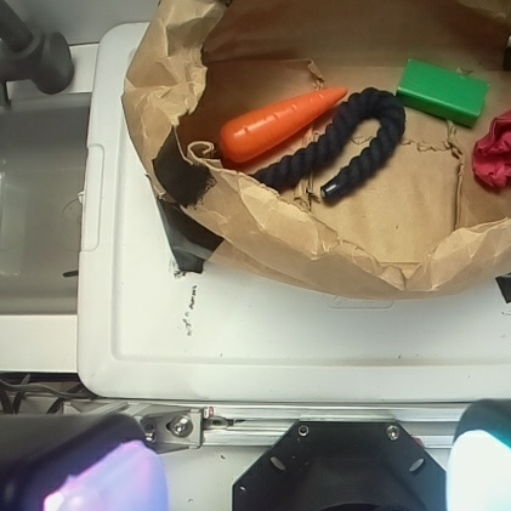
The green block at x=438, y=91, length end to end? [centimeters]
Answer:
6.0 cm
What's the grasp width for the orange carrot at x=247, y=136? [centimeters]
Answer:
2.4 cm
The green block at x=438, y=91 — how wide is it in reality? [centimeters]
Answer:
3.4 cm
